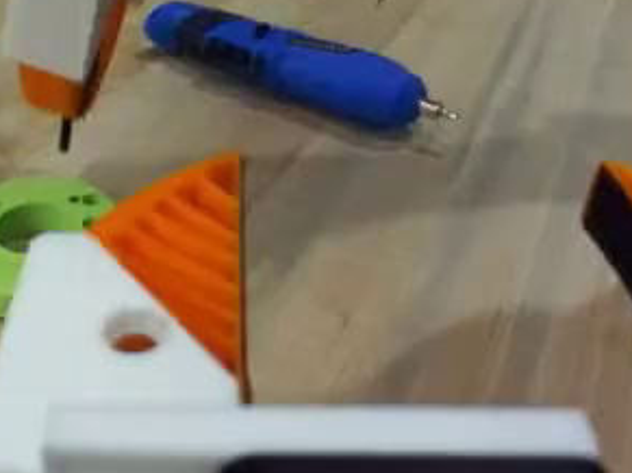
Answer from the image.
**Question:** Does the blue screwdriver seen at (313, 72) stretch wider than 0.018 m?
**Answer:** yep

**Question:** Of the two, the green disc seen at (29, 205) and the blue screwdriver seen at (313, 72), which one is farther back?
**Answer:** the blue screwdriver

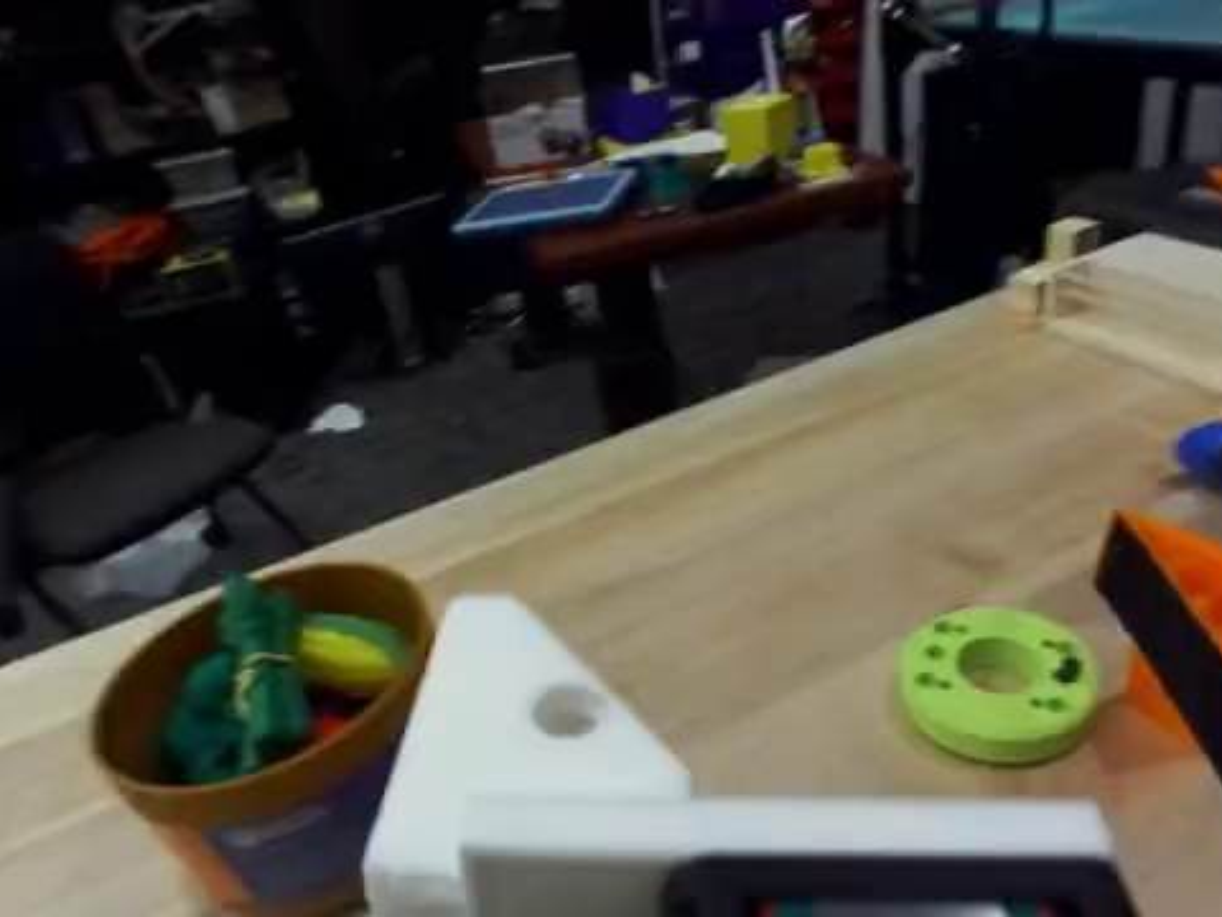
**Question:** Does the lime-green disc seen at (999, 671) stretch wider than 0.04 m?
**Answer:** yep

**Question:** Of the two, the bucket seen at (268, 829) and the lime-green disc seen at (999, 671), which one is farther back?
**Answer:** the lime-green disc

